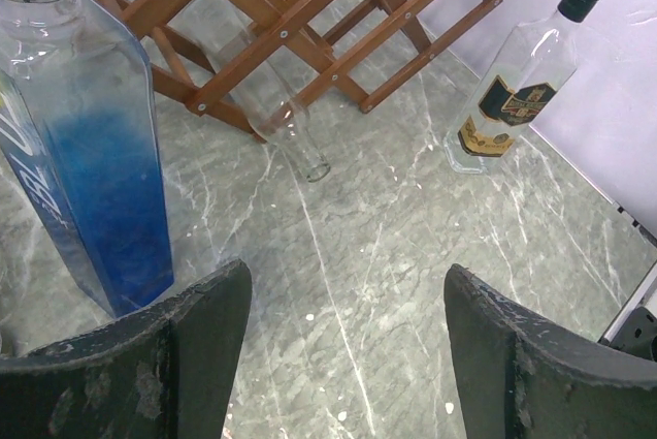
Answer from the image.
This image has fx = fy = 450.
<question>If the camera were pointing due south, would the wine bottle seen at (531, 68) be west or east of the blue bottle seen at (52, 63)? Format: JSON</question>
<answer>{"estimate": "west"}</answer>
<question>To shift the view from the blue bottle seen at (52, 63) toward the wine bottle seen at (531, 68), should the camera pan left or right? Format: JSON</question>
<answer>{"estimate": "right"}</answer>
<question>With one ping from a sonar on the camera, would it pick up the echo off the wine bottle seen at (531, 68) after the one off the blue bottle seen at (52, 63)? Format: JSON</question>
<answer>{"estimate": "yes"}</answer>
